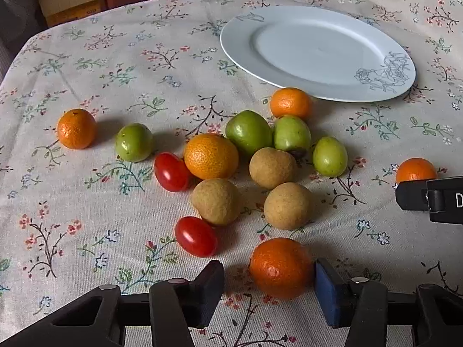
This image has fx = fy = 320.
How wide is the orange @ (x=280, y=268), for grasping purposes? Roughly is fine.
roughly 0.03 m
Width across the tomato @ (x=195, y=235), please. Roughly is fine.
roughly 0.03 m
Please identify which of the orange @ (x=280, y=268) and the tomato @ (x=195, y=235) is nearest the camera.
the orange
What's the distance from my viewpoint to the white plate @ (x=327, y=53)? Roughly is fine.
roughly 0.31 m
